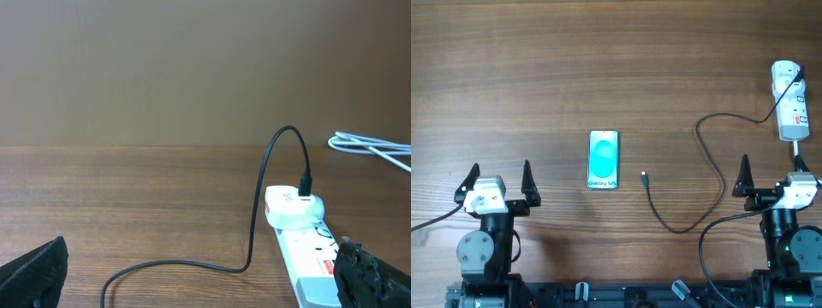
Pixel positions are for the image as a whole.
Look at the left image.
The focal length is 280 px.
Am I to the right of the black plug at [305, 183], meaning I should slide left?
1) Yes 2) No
2) No
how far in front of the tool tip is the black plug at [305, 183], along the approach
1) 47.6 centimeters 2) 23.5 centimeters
2) 23.5 centimeters
